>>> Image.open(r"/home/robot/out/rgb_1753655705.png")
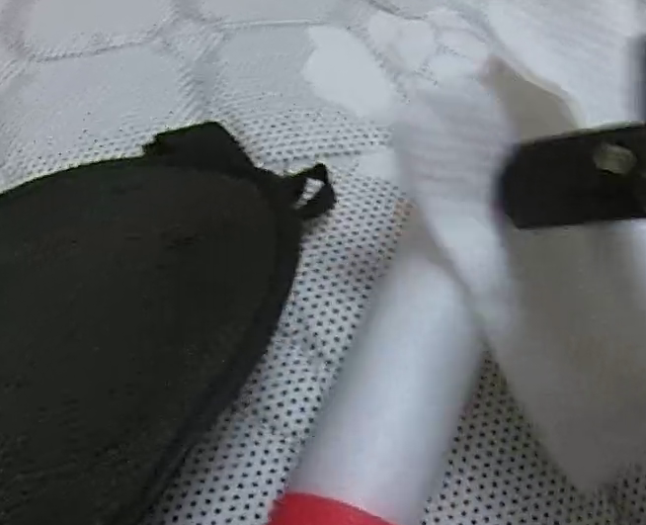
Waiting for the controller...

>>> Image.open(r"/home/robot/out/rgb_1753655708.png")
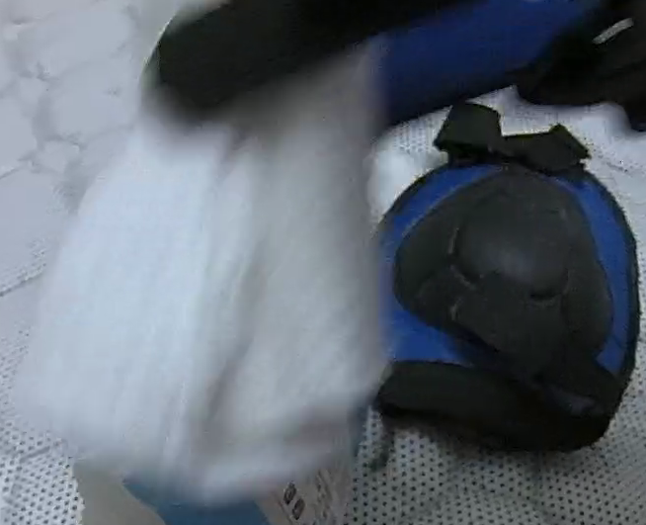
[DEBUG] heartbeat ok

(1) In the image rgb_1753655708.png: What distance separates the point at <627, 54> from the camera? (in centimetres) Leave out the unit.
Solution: 10.6
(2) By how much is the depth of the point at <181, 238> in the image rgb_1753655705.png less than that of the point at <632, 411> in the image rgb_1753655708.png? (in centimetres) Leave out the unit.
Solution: 4.8
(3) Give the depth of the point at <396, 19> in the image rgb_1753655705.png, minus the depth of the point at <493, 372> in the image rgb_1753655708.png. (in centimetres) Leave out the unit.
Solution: 6.7
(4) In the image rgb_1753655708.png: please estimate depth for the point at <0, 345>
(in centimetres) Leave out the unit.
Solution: 23.8
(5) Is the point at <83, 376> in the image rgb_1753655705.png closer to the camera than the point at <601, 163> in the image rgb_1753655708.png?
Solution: yep
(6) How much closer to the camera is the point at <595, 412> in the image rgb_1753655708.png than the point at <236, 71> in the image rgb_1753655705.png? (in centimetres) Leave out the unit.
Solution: 4.7
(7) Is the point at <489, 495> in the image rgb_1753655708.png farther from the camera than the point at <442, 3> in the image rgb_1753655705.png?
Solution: nope
